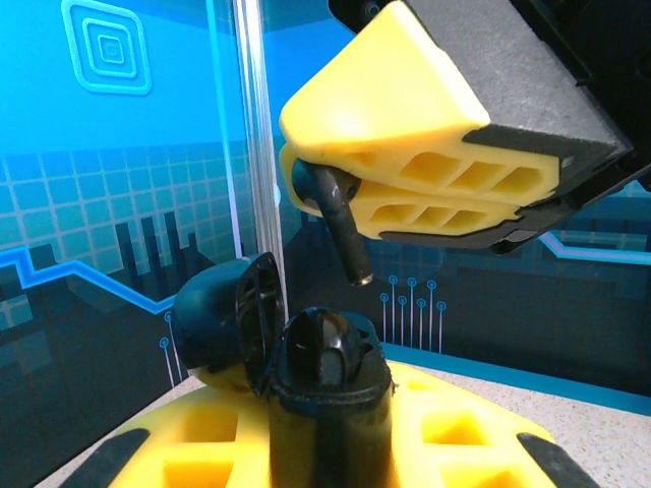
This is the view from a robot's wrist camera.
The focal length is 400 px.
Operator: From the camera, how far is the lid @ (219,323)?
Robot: approx. 2.9 inches
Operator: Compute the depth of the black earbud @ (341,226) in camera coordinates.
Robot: approx. 3.3 inches
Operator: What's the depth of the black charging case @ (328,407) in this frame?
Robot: approx. 2.3 inches
